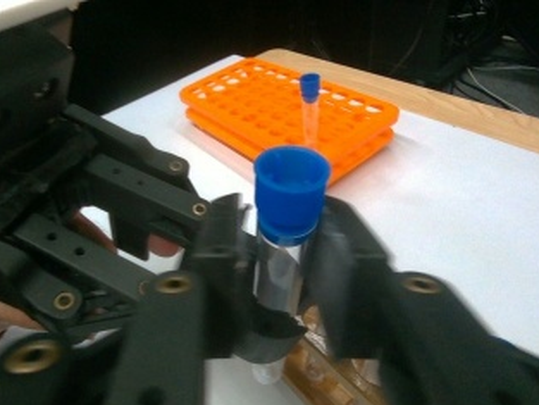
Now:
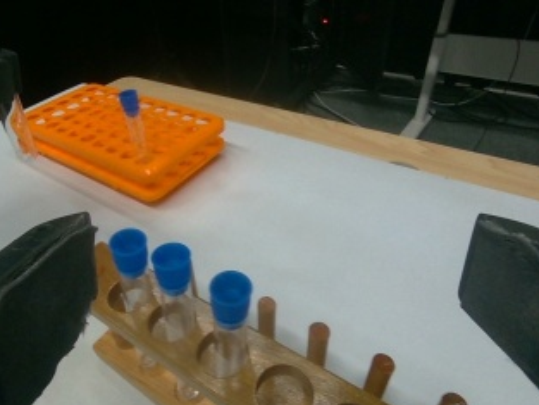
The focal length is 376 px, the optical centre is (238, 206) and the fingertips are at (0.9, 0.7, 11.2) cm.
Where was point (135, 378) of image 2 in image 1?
[301, 389]
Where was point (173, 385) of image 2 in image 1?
out of view
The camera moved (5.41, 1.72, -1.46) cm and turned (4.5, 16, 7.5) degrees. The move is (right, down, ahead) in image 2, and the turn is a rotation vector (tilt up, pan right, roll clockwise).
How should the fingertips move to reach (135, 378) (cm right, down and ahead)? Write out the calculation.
Match in image 1: (301, 389)
Lens distortion: small
With the camera's turn undone = (301, 389) rotated by (-4.5, -16, -7.5) degrees = (222, 420)
Parallax in x = 222 - 135 = 87 px
Pixels from centre = 222 - 238 = -16 px
Depth = (focal length * move right - pixels from centre * move ahead) / parallax = (376 * 5.41 - (-16) * (-1.46)) / 87 = (2034.16 - 23.36) / 87 = 2010.8 / 87 = 23.1 cm
Right of the camera ~ -6.4 cm
Down from the camera ~ 10.7 cm
Offset = (right, down, depth) - fingertips = (-6.4, 10.7, 23.1) - (0.9, 0.7, 11.2) = (-7.3, 10.0, 11.9) cm
Between the fingers? no
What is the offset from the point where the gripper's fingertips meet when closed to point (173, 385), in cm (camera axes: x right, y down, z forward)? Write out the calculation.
Match in image 1: out of view, so can't triangulate
Depth ~ 22.3 cm
Right of the camera = (x - centre x) * depth / focal length = (173 - 238) * 22.3 / 376 = -3.9 cm
Down from the camera = (y - centre y) * depth / focal length = (385 - 206) * 22.3 / 376 = 10.6 cm
Offset = (right, down, depth) - fingertips = (-3.9, 10.6, 22.3) - (0.9, 0.7, 11.2) = (-4.8, 9.9, 11.1) cm
Between the fingers? no
